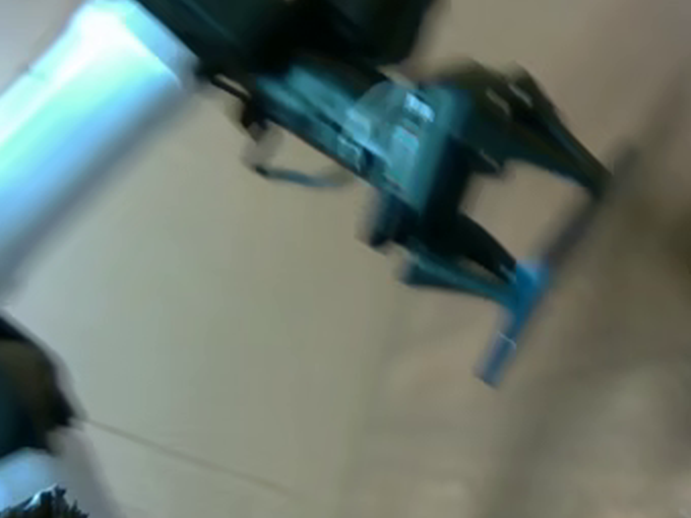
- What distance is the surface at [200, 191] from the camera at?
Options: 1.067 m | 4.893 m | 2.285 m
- 1.067 m
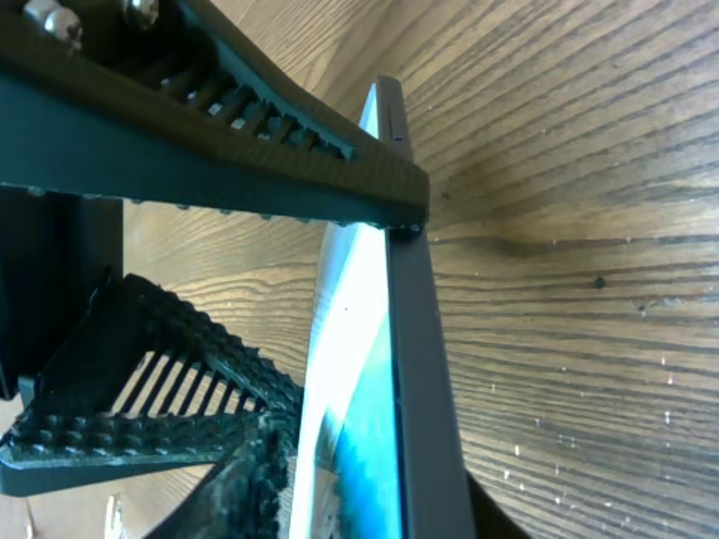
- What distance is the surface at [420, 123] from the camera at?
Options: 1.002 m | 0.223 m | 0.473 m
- 0.223 m
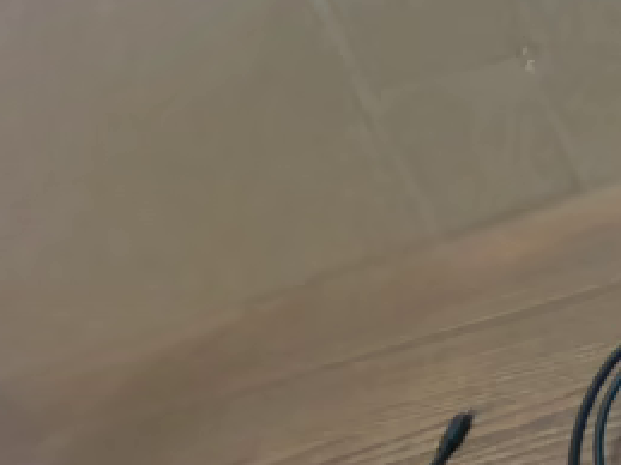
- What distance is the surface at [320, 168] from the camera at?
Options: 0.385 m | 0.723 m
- 0.723 m
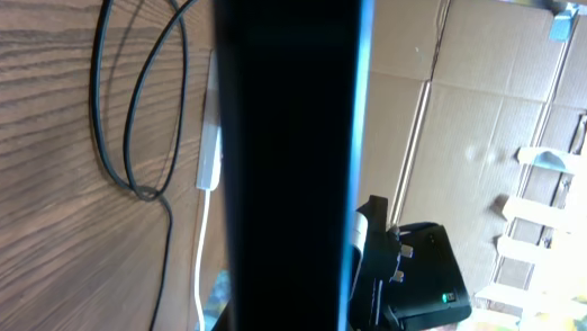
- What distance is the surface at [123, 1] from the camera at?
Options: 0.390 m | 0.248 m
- 0.248 m
